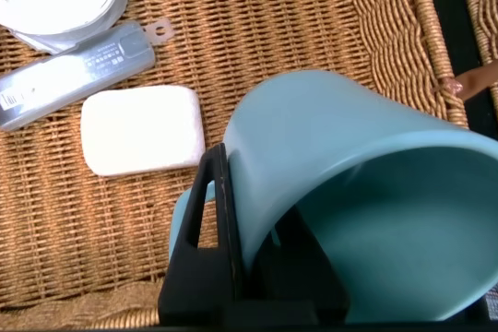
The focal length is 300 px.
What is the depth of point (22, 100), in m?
0.21
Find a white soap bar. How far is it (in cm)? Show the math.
Location: (142, 129)
Opposite edges: (81, 136), (201, 123)
Size in the image = √((201 - 81)² + (136 - 123)²) = 121 px
True size ≈ 8.3 cm
Distance from the camera = focal length · true size / size in the image = 300 · 8.3 / 121 = 20.6 cm
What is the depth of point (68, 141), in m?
0.23
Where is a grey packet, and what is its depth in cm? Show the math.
Location: (65, 76)
Opposite edges: (58, 54), (79, 100)
Size in the image = √((79 - 58)² + (100 - 54)²) = 51 px
True size ≈ 3.6 cm
Distance from the camera = focal length · true size / size in the image = 300 · 3.6 / 51 = 21.2 cm
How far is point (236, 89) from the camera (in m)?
0.24
